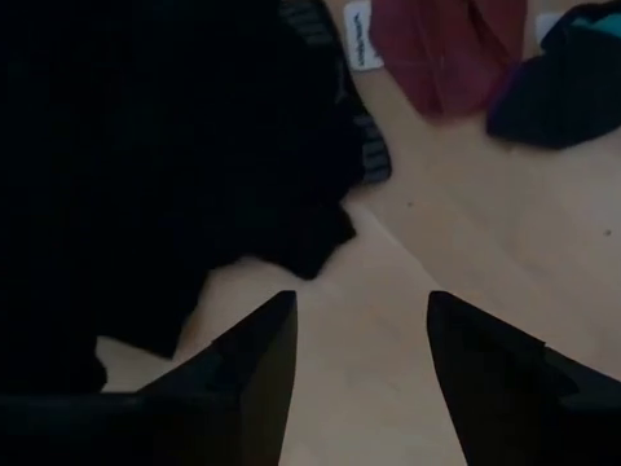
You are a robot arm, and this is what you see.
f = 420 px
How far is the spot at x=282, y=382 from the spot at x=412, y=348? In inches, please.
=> 7.4 inches
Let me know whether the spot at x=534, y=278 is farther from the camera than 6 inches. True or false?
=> true
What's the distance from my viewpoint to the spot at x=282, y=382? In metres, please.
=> 0.086 metres
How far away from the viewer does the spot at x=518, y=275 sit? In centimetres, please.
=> 25.0 centimetres
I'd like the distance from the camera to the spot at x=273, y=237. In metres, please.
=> 0.256 metres
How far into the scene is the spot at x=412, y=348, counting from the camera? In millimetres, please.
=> 256 millimetres
